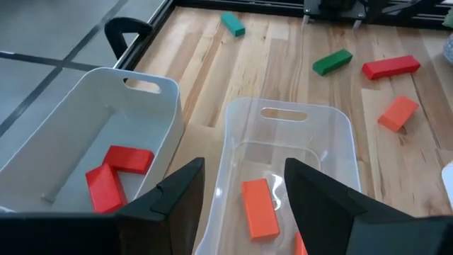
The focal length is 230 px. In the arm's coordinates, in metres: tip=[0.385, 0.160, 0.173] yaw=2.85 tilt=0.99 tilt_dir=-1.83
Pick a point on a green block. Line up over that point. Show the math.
Green block: at (335, 60)
Going straight down, the gripper lands at: (246, 244)
Gap right in the image ≈ 0.173 m
Gap up in the image ≈ 0.294 m
Image right, in the arm's axes = (cos(yaw), sin(yaw)) = (cos(2.85), sin(2.85)) = (-0.958, 0.287)
Image up, in the arm's axes = (-sin(yaw), cos(yaw)) = (-0.287, -0.958)
Move = gap right × image right + gap up × image up = 0.173 × (-0.958, 0.287) + 0.294 × (-0.287, -0.958) = (-0.250, -0.232) m
Goal = tip + move = (0.385, 0.160) + (-0.250, -0.232) = (0.135, -0.072) m
Length of the move = √((-0.250)² + (-0.232)²) = 0.341 m
Lined up to begin with (within 0.02 m)? 0.341 ≥ 0.02, so no
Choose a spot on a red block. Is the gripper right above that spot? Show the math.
Red block: at (403, 64)
Going straight down, the gripper lands at: (246, 244)
Gap right in the image ≈ 0.287 m
Gap up in the image ≈ 0.279 m
Image right, in the arm's axes = (cos(yaw), sin(yaw)) = (cos(2.85), sin(2.85)) = (-0.958, 0.287)
Image up, in the arm's axes = (-sin(yaw), cos(yaw)) = (-0.287, -0.958)
Move = gap right × image right + gap up × image up = 0.287 × (-0.958, 0.287) + 0.279 × (-0.287, -0.958) = (-0.355, -0.185) m
Goal = tip + move = (0.385, 0.160) + (-0.355, -0.185) = (0.030, -0.025) m
Length of the move = √((-0.355)² + (-0.185)²) = 0.400 m
Lined up (within 0.02 m)? 0.400 ≥ 0.02, so no
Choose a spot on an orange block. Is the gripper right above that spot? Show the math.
Orange block: at (262, 217)
Going straight down, the gripper lands at: (246, 244)
Gap right in the image ≈ 0.018 m
Gap up in the image ≈ 0.021 m
Image right, in the arm's axes = (cos(yaw), sin(yaw)) = (cos(2.85), sin(2.85)) = (-0.958, 0.287)
Image up, in the arm's axes = (-sin(yaw), cos(yaw)) = (-0.287, -0.958)
Move = gap right × image right + gap up × image up = 0.018 × (-0.958, 0.287) + 0.021 × (-0.287, -0.958) = (-0.023, -0.015) m
Goal = tip + move = (0.385, 0.160) + (-0.023, -0.015) = (0.362, 0.145) m
Length of the move = √((-0.023)² + (-0.015)²) = 0.027 m
Lined up (within 0.02 m)? 0.027 ≥ 0.02, so no
